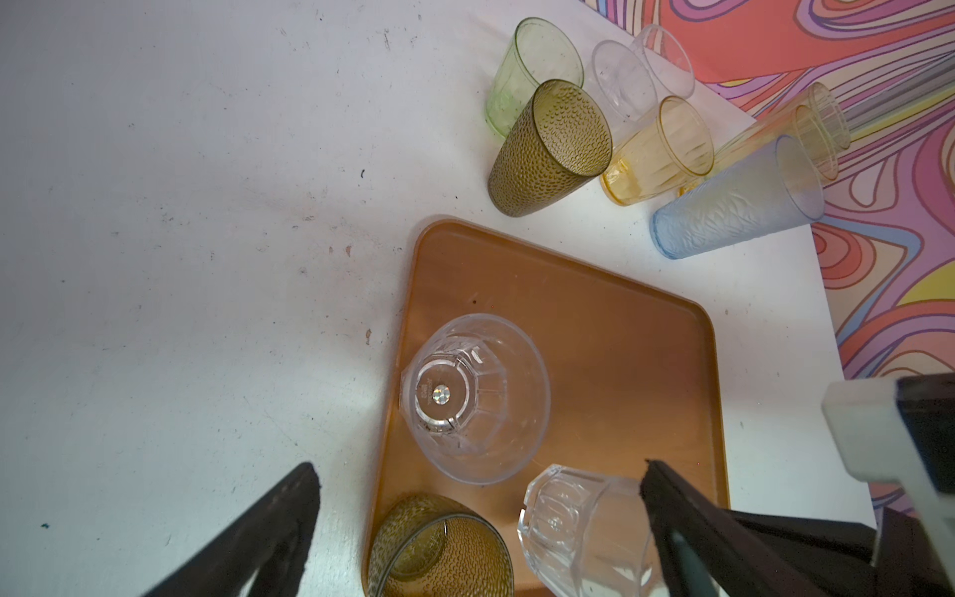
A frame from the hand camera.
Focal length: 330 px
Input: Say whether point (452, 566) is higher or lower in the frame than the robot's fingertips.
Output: Lower.
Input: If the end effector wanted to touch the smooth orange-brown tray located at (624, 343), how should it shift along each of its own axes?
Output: 15.8 cm to the right, 11.7 cm down, 23.4 cm forward.
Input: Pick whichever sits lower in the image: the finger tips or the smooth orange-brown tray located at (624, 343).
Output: The finger tips.
